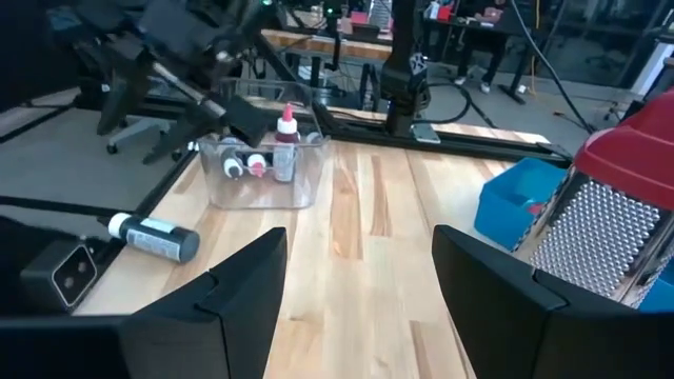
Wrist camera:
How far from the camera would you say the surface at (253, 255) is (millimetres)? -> That's 84 millimetres.
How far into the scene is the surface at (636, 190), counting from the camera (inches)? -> 9.1 inches, roughly.
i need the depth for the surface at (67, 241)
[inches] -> Around 12.3 inches.
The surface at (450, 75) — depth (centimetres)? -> Depth: 451.5 centimetres.
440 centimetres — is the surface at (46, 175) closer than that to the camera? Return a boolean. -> True
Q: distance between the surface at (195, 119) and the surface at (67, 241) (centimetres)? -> Best guess: 16.4 centimetres.
